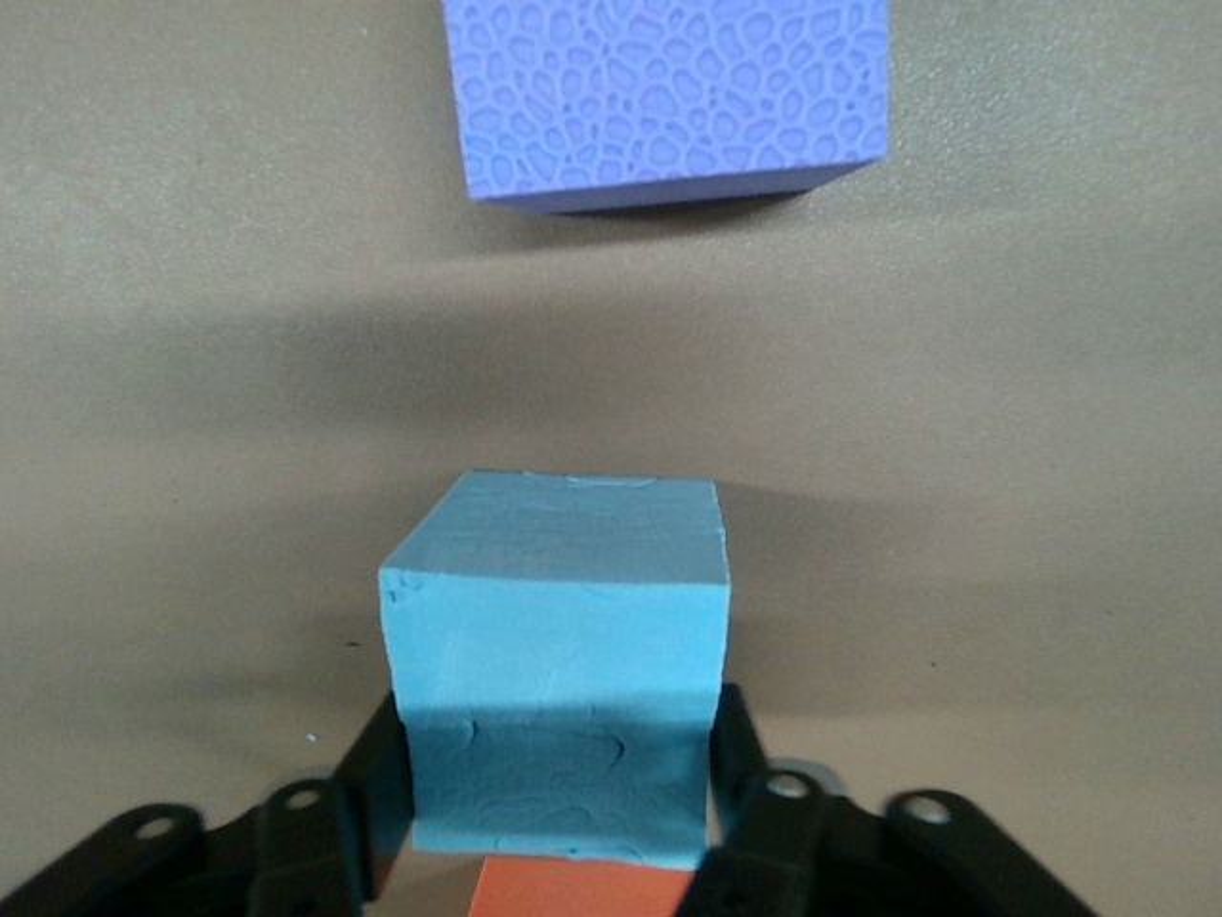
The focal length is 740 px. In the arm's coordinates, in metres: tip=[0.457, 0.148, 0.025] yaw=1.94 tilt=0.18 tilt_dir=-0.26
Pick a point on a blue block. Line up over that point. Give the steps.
Blue block: pixel (558, 606)
Going straight down, the gripper lands at: (567, 730)
Gap right in the image ≈ 0.005 m
Gap up in the image ≈ 0.043 m
Image right, in the arm's axes = (cos(yaw), sin(yaw)) = (cos(1.94), sin(1.94)) = (-0.361, 0.933)
Image up, in the arm's axes = (-sin(yaw), cos(yaw)) = (-0.933, -0.361)
Move = gap right × image right + gap up × image up = 0.005 × (-0.361, 0.933) + 0.043 × (-0.933, -0.361) = (-0.042, -0.011) m
Target = tip + move = (0.457, 0.148) + (-0.042, -0.011) = (0.415, 0.137) m
Distance to move = √((-0.042)² + (-0.011)²) = 0.043 m
Lined up to begin with (within 0.02 m)? 0.043 ≥ 0.02, so no
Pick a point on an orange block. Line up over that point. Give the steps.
Orange block: pixel (520, 887)
Going straight down, the gripper lands at: (567, 730)
Gap right in the image ≈ -0.019 m
Gap up in the image ≈ -0.070 m
Image right, in the arm's axes = (cos(yaw), sin(yaw)) = (cos(1.94), sin(1.94)) = (-0.361, 0.933)
Image up, in the arm's axes = (-sin(yaw), cos(yaw)) = (-0.933, -0.361)
Move = gap right × image right + gap up × image up = -0.019 × (-0.361, 0.933) + (-0.070) × (-0.933, -0.361) = (0.072, 0.008) m
Target = tip + move = (0.457, 0.148) + (0.072, 0.008) = (0.529, 0.156) m
Distance to move = √(0.072² + 0.008²) = 0.072 m
Lined up to begin with (within 0.02 m)? 0.072 ≥ 0.02, so no
